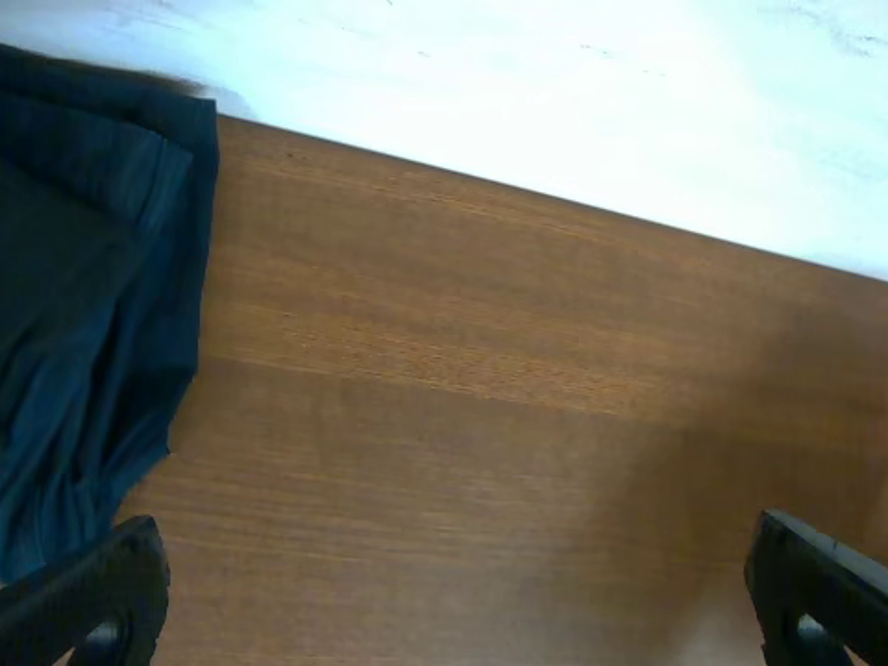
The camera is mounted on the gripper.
[INFO] the black cloth @ (x=43, y=158) offset left or right: 208 mm left
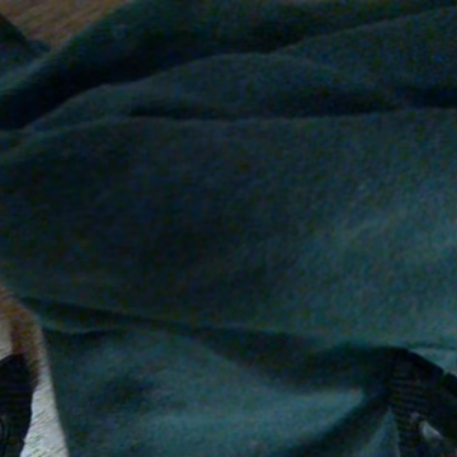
[INFO] the cloth @ (x=281, y=191) offset left or right: 12 mm right
